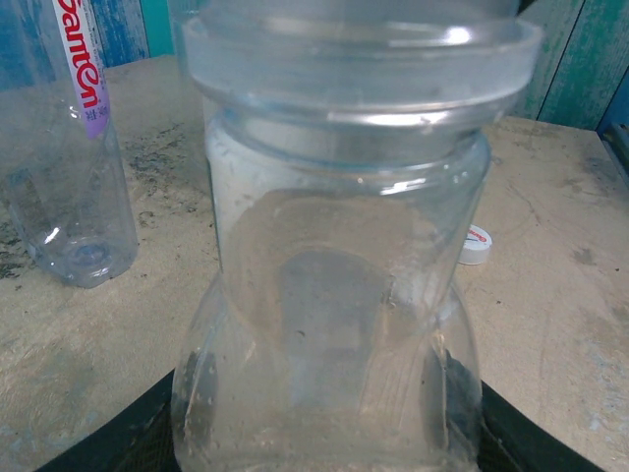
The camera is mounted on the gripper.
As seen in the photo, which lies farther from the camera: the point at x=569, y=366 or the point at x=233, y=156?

The point at x=233, y=156, I'd say.

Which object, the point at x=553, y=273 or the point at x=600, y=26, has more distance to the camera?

The point at x=600, y=26 is deeper.

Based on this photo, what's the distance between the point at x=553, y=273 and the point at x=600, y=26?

Roughly 43.9 cm in a straight line.

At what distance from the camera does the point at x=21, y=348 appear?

Close to 17.8 cm.

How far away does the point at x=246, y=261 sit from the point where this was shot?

Somewhere near 24.1 cm.

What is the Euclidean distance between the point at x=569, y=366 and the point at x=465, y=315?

Roughly 5.4 cm.

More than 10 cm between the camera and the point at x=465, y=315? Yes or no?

Yes

